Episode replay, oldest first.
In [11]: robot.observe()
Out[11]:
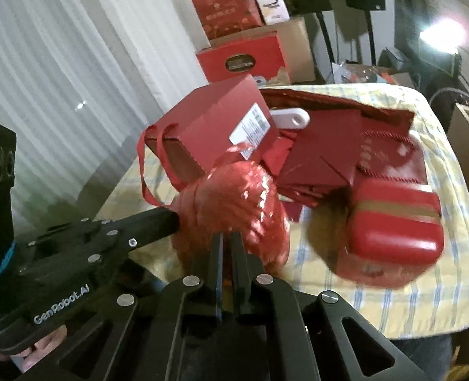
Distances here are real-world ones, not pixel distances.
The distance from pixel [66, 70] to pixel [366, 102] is 0.643 meters.
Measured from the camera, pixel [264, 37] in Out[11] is 0.574 meters away.
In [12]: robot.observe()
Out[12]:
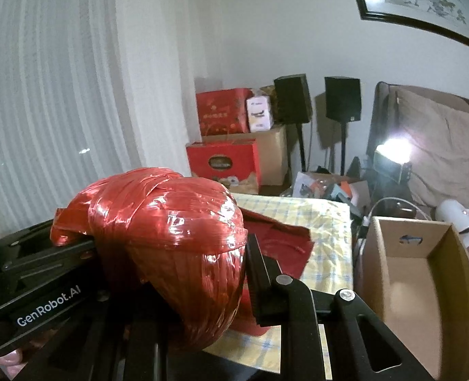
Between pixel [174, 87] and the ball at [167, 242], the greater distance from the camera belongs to pixel [174, 87].
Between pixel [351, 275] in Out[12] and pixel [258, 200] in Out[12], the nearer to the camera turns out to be pixel [351, 275] in Out[12].
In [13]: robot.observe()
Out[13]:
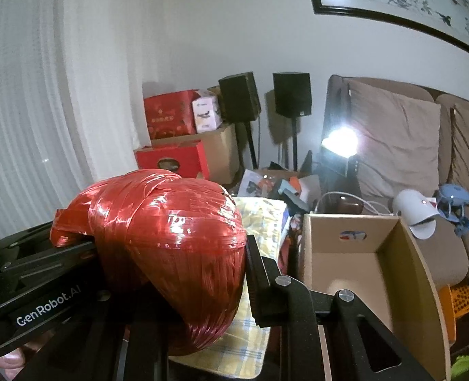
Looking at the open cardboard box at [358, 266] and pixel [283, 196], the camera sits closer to the open cardboard box at [358, 266].
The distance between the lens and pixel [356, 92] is 0.783 meters.
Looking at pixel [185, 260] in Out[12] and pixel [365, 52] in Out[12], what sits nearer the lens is pixel [185, 260] in Out[12].
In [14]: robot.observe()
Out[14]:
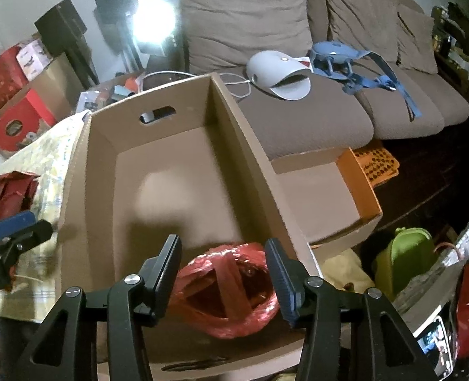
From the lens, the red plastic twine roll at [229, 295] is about 0.127 meters away.
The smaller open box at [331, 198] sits 0.617 meters from the camera.
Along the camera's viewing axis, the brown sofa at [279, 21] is 0.651 meters out.
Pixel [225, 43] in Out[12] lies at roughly 1.058 meters from the camera.
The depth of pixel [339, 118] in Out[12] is 0.936 meters.
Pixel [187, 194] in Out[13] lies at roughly 0.095 meters from the camera.
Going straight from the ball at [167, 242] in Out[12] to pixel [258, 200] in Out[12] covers 0.498 meters.
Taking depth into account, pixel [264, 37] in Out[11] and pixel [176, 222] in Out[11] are 0.708 meters apart.
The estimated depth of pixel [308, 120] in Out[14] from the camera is 0.541 meters.
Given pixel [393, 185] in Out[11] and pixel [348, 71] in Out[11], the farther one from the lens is pixel [348, 71] in Out[11].
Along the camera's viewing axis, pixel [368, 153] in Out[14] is 0.717 meters out.
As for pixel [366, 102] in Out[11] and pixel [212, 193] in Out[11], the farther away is pixel [366, 102] in Out[11].
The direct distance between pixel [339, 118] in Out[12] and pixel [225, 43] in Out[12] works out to 0.797 meters.
